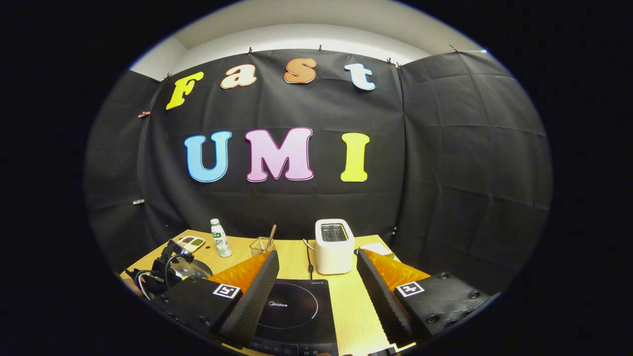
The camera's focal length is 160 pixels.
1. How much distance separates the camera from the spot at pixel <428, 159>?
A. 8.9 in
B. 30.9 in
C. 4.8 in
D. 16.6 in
B.
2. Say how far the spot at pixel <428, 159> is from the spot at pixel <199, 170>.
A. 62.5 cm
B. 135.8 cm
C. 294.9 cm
B.
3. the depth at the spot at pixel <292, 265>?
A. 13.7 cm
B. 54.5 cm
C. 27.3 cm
B.
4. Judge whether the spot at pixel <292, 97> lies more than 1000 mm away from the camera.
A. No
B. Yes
A.
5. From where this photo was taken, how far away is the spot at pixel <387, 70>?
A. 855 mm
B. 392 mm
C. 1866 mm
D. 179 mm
A.
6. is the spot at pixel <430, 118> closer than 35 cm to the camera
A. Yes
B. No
B.
